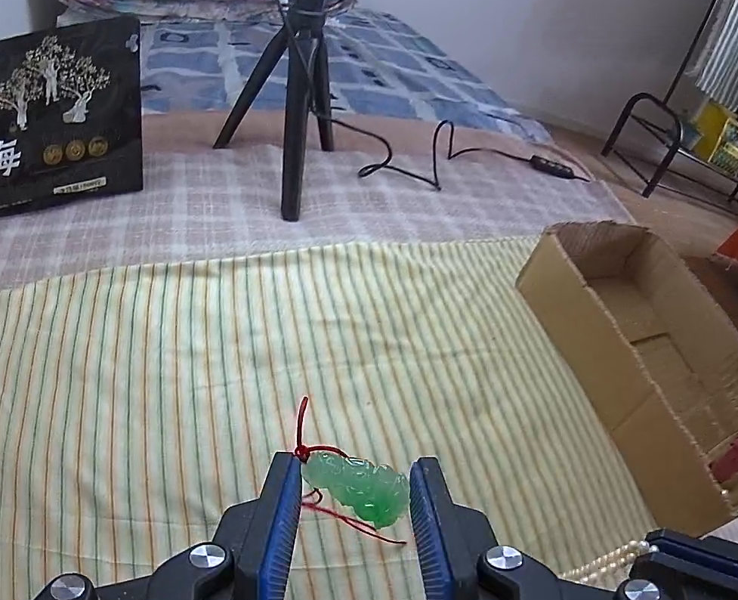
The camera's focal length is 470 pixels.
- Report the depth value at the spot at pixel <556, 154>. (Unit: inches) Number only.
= 26.3
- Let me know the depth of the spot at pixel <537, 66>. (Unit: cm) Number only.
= 170.4
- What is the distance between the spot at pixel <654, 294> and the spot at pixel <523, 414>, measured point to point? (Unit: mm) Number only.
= 236
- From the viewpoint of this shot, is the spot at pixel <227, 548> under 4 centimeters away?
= Nope
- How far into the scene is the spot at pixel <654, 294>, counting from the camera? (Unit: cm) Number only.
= 40.4
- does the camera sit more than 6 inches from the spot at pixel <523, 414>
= Yep
